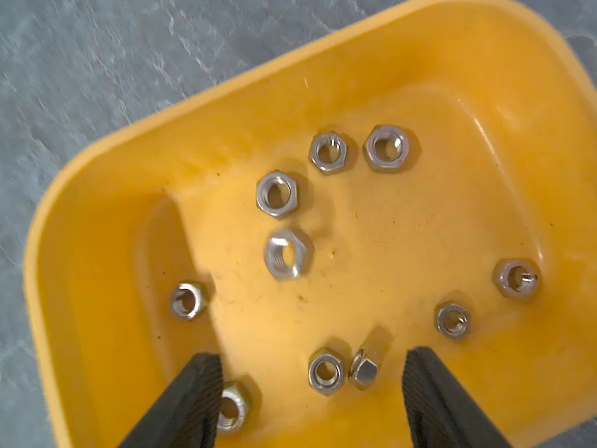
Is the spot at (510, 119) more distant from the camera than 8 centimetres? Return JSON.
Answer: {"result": true}
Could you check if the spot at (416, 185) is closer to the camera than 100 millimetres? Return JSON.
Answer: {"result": false}
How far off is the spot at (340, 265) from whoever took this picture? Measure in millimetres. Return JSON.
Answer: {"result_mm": 199}
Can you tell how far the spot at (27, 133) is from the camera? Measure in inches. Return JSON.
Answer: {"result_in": 9.0}
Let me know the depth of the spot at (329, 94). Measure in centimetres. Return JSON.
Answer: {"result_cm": 18.1}
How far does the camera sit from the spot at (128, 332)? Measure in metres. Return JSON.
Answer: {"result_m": 0.184}
